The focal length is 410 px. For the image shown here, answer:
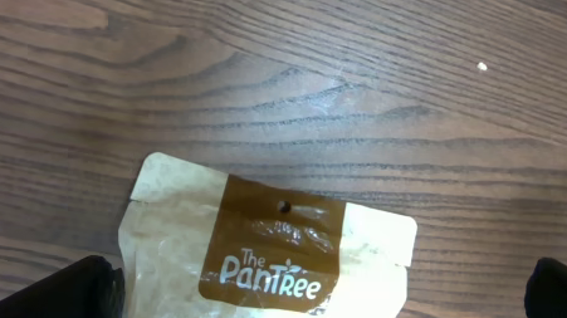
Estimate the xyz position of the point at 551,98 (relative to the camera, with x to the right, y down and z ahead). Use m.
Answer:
(0.178, -0.040, 0.256)

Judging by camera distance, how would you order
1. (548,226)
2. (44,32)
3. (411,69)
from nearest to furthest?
1. (44,32)
2. (411,69)
3. (548,226)

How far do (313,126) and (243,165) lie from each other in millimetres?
46

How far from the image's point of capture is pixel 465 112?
0.248 metres

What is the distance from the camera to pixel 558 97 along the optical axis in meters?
0.257

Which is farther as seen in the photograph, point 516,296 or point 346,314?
point 516,296

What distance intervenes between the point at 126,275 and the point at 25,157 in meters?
0.079

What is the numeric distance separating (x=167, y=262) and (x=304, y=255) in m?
0.068

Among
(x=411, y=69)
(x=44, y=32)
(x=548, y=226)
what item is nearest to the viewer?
(x=44, y=32)

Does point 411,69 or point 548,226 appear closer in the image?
point 411,69

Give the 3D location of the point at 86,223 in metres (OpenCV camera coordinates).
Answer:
(-0.103, 0.033, 0.222)

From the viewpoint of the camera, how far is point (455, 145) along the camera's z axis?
24.9cm

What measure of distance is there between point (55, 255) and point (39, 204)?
2.8 cm

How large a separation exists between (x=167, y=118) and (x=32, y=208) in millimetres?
81

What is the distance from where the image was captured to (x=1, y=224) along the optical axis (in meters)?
0.216

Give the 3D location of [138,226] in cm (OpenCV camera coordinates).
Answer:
(-7.0, 3.3, 20.7)

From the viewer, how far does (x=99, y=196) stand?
222 mm

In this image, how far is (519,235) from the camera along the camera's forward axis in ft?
0.863

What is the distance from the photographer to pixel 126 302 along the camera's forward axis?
0.751 ft

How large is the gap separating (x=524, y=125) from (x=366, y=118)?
0.361ft

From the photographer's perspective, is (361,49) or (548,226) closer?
(361,49)

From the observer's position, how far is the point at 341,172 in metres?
0.240

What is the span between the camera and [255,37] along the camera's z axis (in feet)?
0.738
